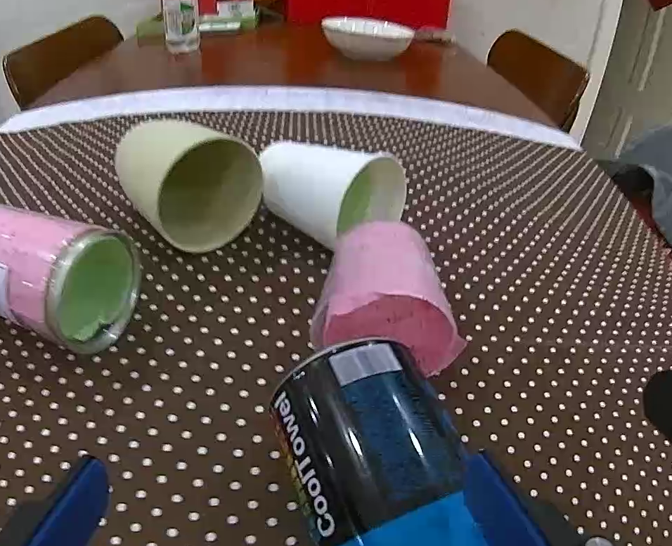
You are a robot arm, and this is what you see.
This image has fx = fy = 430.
Prompt: Distance of the spot at pixel [112, 394] relative to the spot at pixel [527, 235] (centimeters)? Return JSON.
Response: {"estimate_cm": 33.2}

Prompt: Which sits closer to the camera, the spot at pixel [527, 235] or the spot at pixel [275, 134], in this frame? Return JSON.
Response: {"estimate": "spot at pixel [527, 235]"}

Prompt: Give the depth of the spot at pixel [527, 465] relative to the camera. Report lengths in centimeters. Return JSON.
Response: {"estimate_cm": 19.5}

